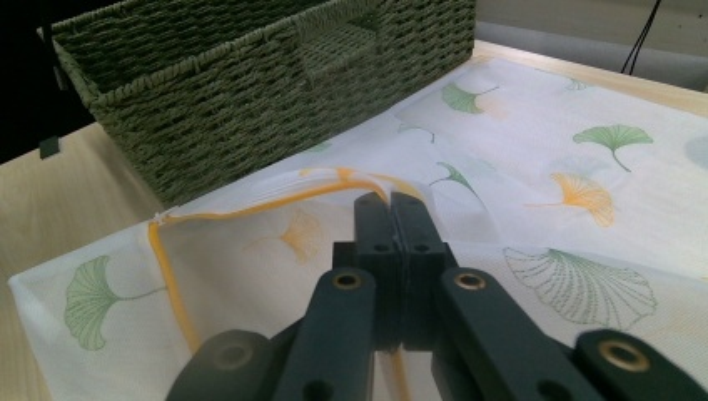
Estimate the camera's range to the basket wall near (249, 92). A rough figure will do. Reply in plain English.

Looking through the camera, the basket wall near (249, 92) is about 11 inches away.

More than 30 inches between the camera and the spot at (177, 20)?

No.

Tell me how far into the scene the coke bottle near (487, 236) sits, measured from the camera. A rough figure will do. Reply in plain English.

I can't see the coke bottle here.

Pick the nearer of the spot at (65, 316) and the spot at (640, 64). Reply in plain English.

Looking at the spot at (65, 316) and the spot at (640, 64), the camera sits closer to the spot at (65, 316).

